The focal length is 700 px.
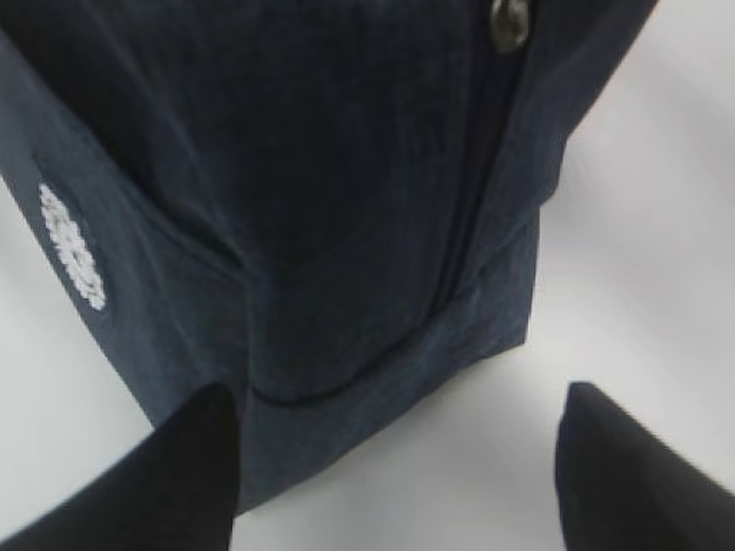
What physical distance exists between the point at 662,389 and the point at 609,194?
74 millimetres

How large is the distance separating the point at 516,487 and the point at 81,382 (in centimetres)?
14.5

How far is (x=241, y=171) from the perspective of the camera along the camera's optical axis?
0.09m

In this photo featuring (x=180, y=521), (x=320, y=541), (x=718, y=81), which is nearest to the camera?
(x=180, y=521)

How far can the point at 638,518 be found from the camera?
0.285 ft

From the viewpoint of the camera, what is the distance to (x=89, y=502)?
84 mm

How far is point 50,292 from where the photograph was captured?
24.9 centimetres

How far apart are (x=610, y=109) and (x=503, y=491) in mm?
153

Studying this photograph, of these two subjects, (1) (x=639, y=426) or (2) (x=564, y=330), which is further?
(2) (x=564, y=330)

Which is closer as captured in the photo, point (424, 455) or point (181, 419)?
point (181, 419)

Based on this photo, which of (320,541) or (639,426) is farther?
(320,541)

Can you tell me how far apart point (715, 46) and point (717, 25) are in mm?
12

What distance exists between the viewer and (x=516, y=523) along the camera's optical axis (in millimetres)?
220

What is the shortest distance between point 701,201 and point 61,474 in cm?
23.9

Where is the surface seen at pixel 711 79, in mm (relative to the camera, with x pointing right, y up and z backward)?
(139, 79, -281)

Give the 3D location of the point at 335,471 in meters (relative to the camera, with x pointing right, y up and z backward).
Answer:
(-0.010, -0.062, -0.226)

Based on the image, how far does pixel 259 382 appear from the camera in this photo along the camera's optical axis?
0.13 m

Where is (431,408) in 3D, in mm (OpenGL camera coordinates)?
(21, -43, -233)

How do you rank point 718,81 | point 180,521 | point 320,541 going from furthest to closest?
point 718,81 > point 320,541 > point 180,521

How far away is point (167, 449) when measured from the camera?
0.10m

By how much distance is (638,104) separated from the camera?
0.908 feet

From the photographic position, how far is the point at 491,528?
0.720ft

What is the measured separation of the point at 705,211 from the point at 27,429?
24.6 centimetres
